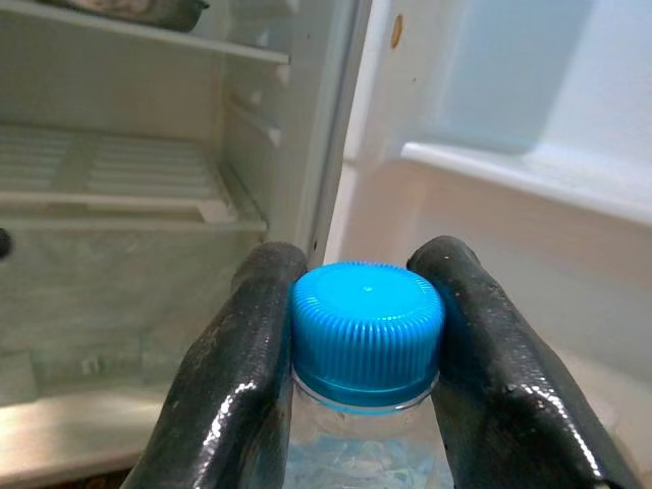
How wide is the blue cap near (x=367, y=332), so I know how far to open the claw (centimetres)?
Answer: About 2.5 cm.
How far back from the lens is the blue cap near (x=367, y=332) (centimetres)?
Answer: About 6.6 cm.
